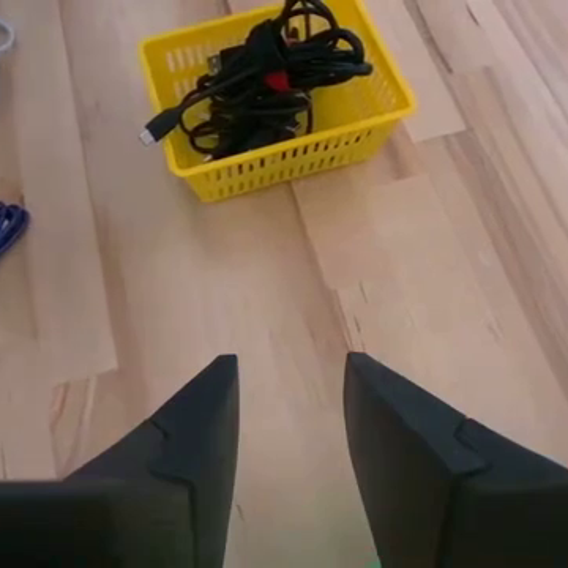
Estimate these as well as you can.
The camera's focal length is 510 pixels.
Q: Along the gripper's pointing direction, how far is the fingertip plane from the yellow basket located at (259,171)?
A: Approximately 23.1 cm.
